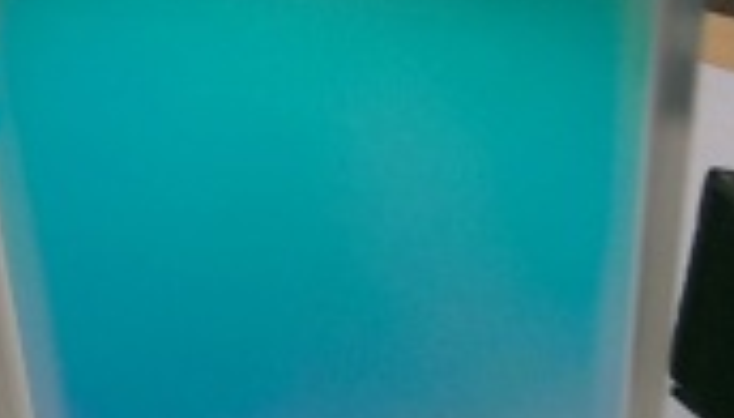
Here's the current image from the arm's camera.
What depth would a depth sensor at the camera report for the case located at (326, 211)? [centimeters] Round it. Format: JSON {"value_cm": 11}
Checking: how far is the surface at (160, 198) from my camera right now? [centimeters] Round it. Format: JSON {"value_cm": 11}
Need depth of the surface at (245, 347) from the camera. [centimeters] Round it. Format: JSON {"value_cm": 12}
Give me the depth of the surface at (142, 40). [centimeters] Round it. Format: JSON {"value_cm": 9}
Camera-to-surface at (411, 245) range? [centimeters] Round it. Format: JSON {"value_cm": 11}
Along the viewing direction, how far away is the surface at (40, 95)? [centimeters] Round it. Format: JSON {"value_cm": 10}
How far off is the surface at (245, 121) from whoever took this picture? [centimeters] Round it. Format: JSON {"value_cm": 10}
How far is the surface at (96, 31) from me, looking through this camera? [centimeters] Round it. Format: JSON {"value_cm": 9}
